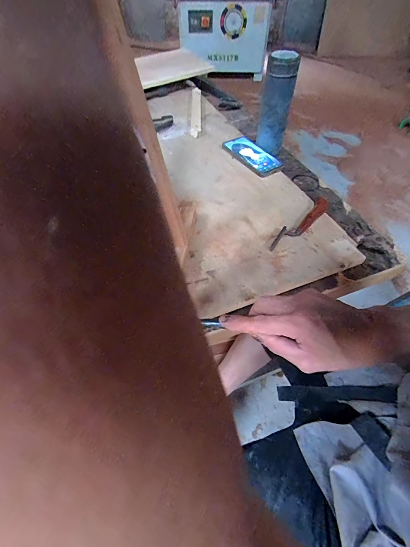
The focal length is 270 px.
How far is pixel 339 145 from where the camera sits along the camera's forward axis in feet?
6.50

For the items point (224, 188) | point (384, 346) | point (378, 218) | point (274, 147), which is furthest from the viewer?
point (378, 218)

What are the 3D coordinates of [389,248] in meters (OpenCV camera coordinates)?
(0.357, -0.048, 0.530)

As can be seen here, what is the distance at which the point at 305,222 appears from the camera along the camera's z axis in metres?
0.53

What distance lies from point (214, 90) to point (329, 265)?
777 mm

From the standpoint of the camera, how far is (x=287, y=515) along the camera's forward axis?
403 mm

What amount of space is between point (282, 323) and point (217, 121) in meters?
0.74

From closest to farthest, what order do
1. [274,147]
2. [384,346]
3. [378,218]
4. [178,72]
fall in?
[384,346] < [274,147] < [178,72] < [378,218]

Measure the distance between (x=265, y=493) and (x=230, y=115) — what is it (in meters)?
0.95

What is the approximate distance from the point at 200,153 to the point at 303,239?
367mm

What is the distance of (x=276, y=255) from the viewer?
1.628ft

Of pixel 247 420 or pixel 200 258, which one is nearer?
pixel 200 258

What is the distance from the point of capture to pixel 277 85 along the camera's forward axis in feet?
1.97

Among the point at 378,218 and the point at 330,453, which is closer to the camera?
the point at 330,453

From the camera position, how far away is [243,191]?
0.59 m

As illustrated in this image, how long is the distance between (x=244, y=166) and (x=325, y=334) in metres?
0.51

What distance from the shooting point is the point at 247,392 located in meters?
1.04

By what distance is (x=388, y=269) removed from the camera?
50.4 cm

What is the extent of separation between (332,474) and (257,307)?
0.898 feet

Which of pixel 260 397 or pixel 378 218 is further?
pixel 378 218

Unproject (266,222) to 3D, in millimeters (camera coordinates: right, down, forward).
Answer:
(122, -102, 543)

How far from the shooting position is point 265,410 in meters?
1.00

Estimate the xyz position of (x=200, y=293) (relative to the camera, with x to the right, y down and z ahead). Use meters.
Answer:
(-0.007, 0.031, 0.438)
